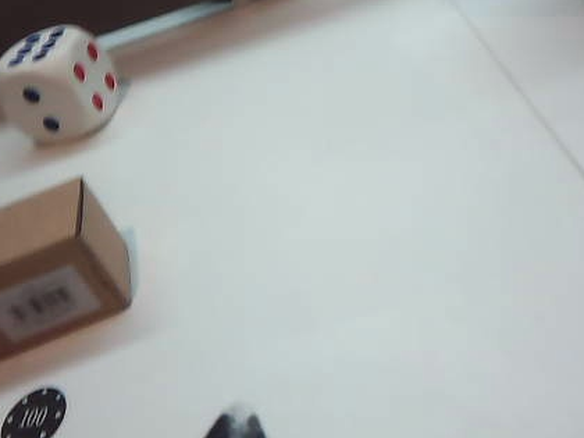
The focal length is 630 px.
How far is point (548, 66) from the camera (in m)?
0.479
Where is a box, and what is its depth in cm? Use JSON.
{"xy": [34, 270], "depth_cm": 37.8}
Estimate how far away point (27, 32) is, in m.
0.722
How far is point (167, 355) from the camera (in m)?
0.371
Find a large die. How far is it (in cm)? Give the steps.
Position in the image: (56, 75)
Edge pixels: (0, 103), (111, 66)
Apparent size = √((111 − 0)² + (103 − 66)²) = 117 px
Physical size ≈ 10.5 cm
Distance from the camera = focal length × physical size ÷ apparent size = 630 × 10.5 ÷ 117 = 56.5 cm
